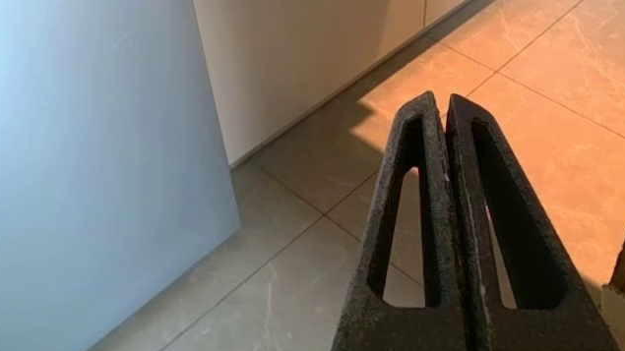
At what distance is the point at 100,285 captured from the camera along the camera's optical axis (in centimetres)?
100.2

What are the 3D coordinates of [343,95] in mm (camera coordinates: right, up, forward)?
(70, 183, 1435)

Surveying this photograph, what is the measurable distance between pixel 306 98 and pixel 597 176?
610mm

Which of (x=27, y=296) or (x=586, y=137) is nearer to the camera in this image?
(x=27, y=296)

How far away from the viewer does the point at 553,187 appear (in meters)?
1.218

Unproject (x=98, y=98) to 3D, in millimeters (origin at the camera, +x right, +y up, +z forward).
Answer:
(-264, 98, 819)

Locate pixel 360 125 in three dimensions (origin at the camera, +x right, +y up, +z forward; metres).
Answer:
(0.105, 0.111, 1.374)

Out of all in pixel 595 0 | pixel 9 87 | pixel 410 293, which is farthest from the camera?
pixel 595 0

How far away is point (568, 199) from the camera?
119.9cm

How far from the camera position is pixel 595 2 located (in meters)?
1.609

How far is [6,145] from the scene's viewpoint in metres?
0.765

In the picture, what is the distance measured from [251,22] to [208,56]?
9.3cm

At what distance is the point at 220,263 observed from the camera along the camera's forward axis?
1173 mm

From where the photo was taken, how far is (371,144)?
52.61 inches

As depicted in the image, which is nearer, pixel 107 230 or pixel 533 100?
pixel 107 230

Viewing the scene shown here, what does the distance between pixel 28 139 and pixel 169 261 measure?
375mm

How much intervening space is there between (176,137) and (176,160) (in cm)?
4.4

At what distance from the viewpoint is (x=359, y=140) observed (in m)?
1.344

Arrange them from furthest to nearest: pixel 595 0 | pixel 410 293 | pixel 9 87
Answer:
pixel 595 0 → pixel 410 293 → pixel 9 87

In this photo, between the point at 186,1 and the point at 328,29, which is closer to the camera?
the point at 186,1

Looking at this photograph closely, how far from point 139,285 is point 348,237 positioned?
369 mm

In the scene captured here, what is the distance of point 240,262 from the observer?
1174 millimetres

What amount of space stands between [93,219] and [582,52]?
117.2 cm
